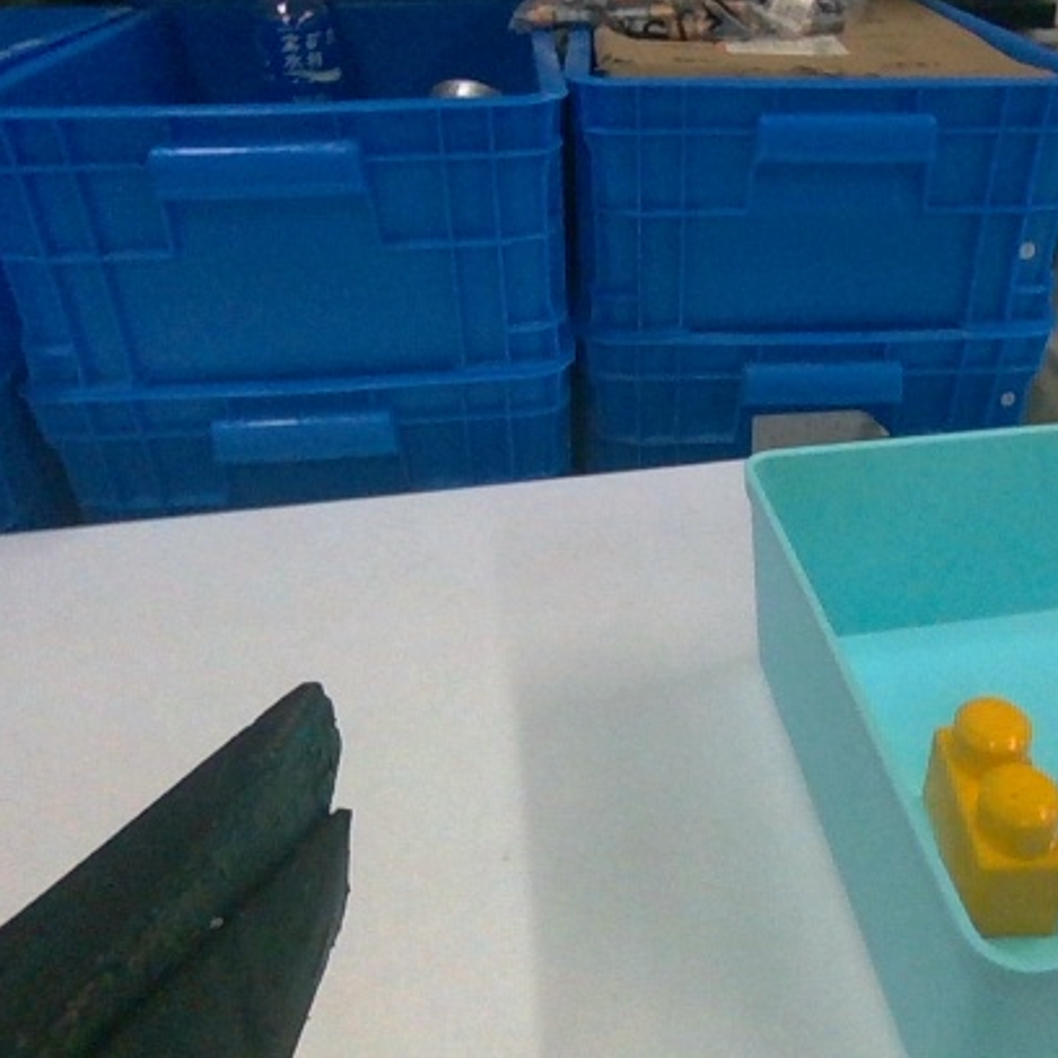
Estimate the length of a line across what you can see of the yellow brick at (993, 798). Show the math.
Actual span ≈ 7.7 cm
Edge pixels: (962, 705), (1038, 934)
Span in the image = √((1038 - 962)² + (934 - 705)²) = 241 px
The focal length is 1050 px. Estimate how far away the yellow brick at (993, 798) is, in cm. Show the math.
Depth = focal length × actual span / span in the image = 1050 × 7.7 / 241 = 33.5 cm
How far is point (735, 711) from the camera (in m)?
0.45
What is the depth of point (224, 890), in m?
0.08
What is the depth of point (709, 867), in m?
0.38
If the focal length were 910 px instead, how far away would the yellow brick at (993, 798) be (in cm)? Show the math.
Depth = focal length × actual span / span in the image = 910 × 7.7 / 241 = 29.1 cm
